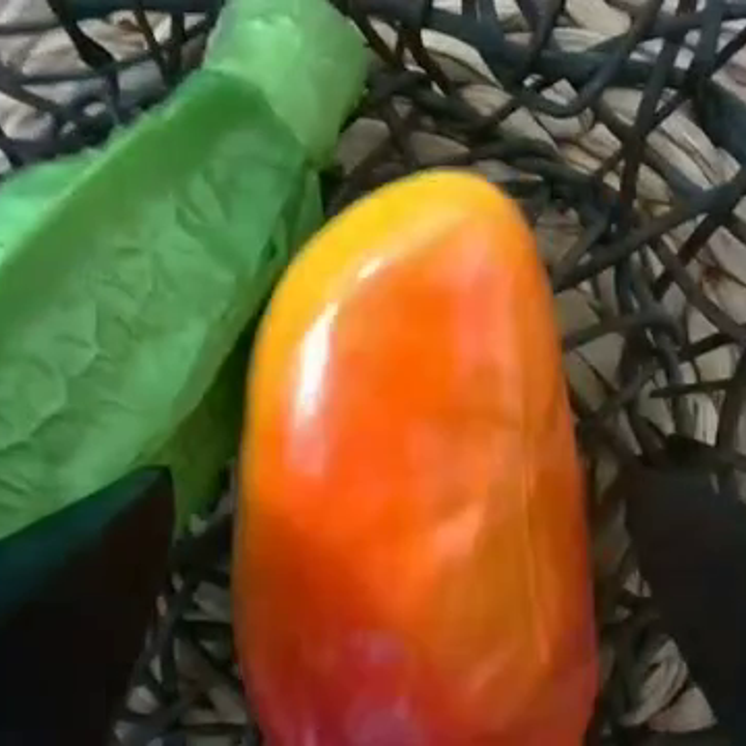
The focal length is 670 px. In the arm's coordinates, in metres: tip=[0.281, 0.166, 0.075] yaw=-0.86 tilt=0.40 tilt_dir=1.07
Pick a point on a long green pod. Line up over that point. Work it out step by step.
Long green pod: pixel (48, 355)
Spot straight below the gripper: (405, 496)
Gap right in the picture ≈ -0.053 m
Gap up in the picture ≈ 0.022 m
Picture right, in the arm's axes = (cos(yaw), sin(yaw)) = (cos(-0.86), sin(-0.86)) = (0.652, -0.758)
Picture up, in the arm's axes = (-sin(yaw), cos(yaw)) = (0.758, 0.652)
Move = gap right × picture right + gap up × picture up = -0.053 × (0.652, -0.758) + 0.022 × (0.758, 0.652) = (-0.018, 0.055) m
Goal = tip + move = (0.281, 0.166) + (-0.018, 0.055) = (0.263, 0.221) m
Distance to move = √((-0.018)² + 0.055²) = 0.058 m
Lined up before the move (within 0.02 m)? 0.058 ≥ 0.02, so no
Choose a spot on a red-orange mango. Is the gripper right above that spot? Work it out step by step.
Red-orange mango: pixel (423, 456)
Spot straight below the gripper: (405, 496)
Gap right in the picture ≈ 0.004 m
Gap up in the picture ≈ 0.007 m
Picture right, in the arm's axes = (cos(yaw), sin(yaw)) = (cos(-0.86), sin(-0.86)) = (0.652, -0.758)
Picture up, in the arm's axes = (-sin(yaw), cos(yaw)) = (0.758, 0.652)
Move = gap right × picture right + gap up × picture up = 0.004 × (0.652, -0.758) + 0.007 × (0.758, 0.652) = (0.008, 0.002) m
Goal = tip + move = (0.281, 0.166) + (0.008, 0.002) = (0.289, 0.168) m
Distance to move = √(0.008² + 0.002²) = 0.008 m
Lined up (within 0.02 m)? 0.008 < 0.02, so yes
